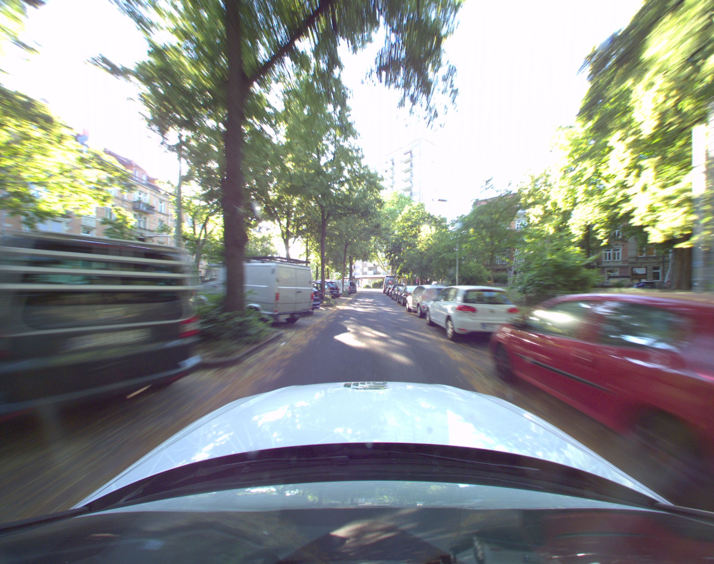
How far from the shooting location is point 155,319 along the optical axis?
3.12m

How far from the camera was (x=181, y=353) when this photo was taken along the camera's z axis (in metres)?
3.28

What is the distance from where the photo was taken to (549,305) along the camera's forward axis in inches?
137

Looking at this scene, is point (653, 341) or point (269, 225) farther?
point (269, 225)

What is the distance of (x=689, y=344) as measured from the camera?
1.93 meters

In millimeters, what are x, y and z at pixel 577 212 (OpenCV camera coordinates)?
(20044, -6239, 24865)

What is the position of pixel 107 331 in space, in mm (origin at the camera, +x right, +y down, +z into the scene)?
(-2659, 521, 2788)

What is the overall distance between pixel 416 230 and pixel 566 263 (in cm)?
2561

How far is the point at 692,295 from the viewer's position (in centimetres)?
217

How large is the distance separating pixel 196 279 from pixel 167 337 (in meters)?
0.77

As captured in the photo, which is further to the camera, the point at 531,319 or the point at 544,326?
the point at 531,319

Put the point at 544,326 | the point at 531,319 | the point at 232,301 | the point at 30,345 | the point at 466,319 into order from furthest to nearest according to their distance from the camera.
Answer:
the point at 466,319
the point at 232,301
the point at 531,319
the point at 544,326
the point at 30,345

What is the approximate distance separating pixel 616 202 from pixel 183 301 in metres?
26.2

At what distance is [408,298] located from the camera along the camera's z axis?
1407cm

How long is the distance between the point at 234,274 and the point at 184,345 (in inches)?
111

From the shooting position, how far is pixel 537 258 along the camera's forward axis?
12989 mm

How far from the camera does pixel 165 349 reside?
10.5ft

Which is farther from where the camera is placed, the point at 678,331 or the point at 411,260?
the point at 411,260

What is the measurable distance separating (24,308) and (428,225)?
36.4m

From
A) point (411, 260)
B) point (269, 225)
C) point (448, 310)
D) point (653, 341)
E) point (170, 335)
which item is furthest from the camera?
point (269, 225)

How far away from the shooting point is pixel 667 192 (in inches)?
510

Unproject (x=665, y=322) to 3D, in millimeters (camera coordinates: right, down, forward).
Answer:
(2388, 323, 2099)

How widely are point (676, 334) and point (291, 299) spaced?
27.2 ft
